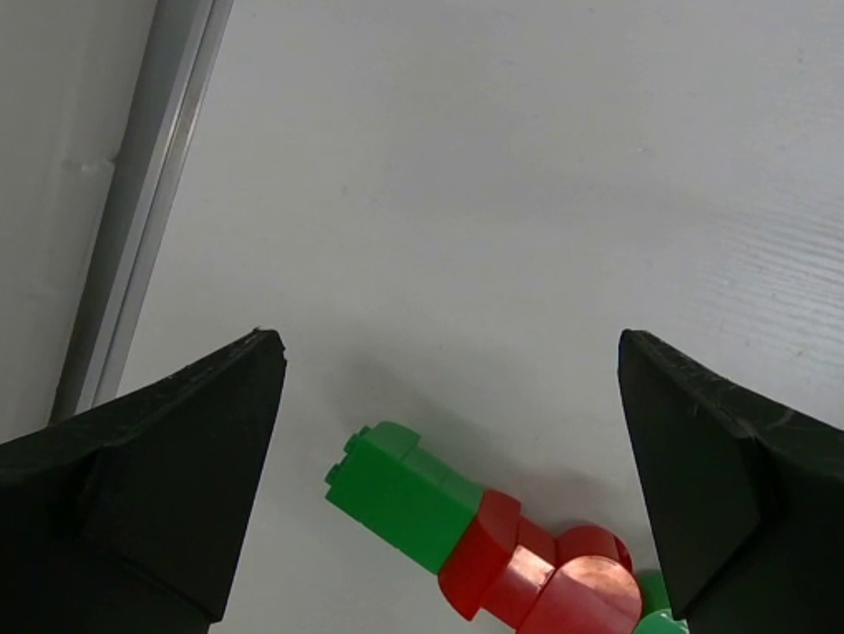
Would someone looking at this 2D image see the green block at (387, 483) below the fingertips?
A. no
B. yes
B
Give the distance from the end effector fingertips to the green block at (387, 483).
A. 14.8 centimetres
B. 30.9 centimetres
A
